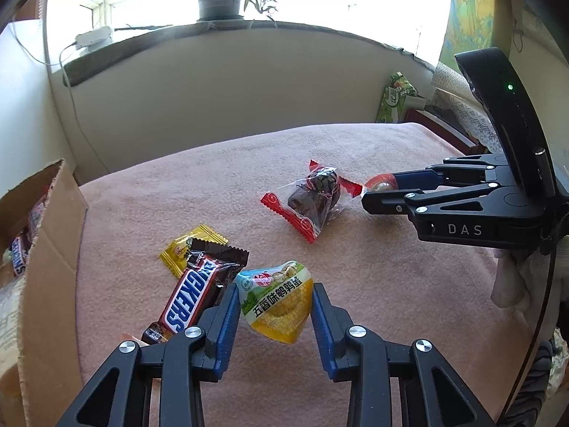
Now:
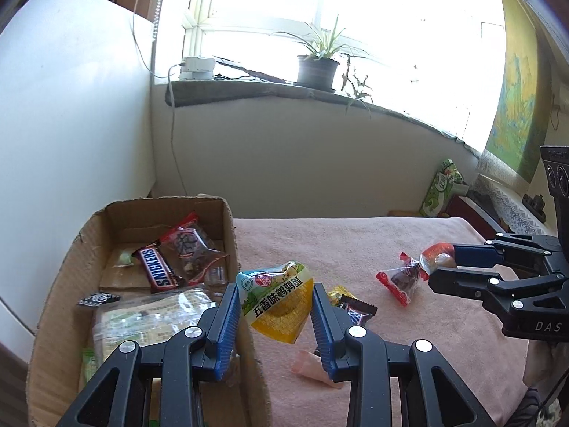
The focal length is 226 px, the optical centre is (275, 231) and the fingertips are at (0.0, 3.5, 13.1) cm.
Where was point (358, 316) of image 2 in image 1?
[219, 269]
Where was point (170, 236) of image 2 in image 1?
[28, 218]
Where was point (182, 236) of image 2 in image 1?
[33, 214]
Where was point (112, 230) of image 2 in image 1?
[3, 231]
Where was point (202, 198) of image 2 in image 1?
[48, 167]
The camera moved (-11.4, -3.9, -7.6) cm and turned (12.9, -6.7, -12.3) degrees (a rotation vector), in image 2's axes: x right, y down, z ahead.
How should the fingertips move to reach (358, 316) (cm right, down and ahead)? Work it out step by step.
Match in image 1: (219, 269)
Lens distortion: too large to triangulate
Depth by eye ≈ 20.0 cm
Right of the camera ≈ 8.2 cm
Down from the camera ≈ 8.3 cm
From the fingertips = (right, down, depth) − fingertips = (8.2, 8.3, 20.0) − (0.0, 3.5, 13.1) = (8.2, 4.8, 6.9) cm
Is that point where the fingertips would close? no
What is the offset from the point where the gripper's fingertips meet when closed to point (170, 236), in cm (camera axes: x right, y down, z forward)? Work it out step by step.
Match in image 1: (28, 218)
Lens distortion: too large to triangulate
Depth by eye ≈ 23.2 cm
Right of the camera ≈ -11.7 cm
Down from the camera ≈ 0.6 cm
From the fingertips = (right, down, depth) − fingertips = (-11.7, 0.6, 23.2) − (0.0, 3.5, 13.1) = (-11.7, -2.9, 10.1) cm
Is that point where the fingertips would close? no
